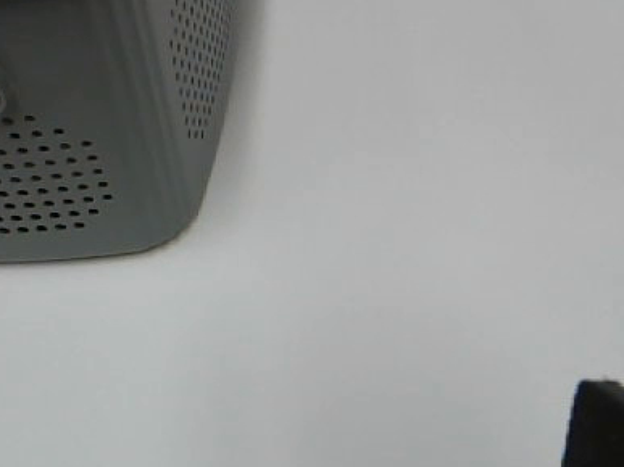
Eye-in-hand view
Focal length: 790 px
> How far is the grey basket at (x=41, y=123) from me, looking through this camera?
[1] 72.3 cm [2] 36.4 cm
[2]
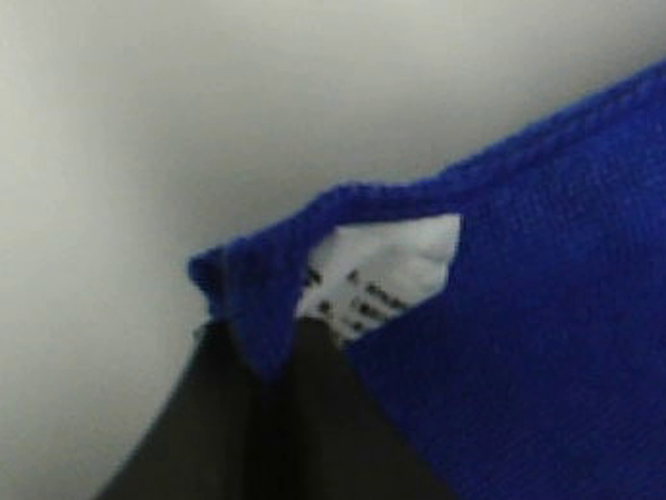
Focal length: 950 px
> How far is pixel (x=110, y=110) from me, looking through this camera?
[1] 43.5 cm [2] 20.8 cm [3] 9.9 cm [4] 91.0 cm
[2]
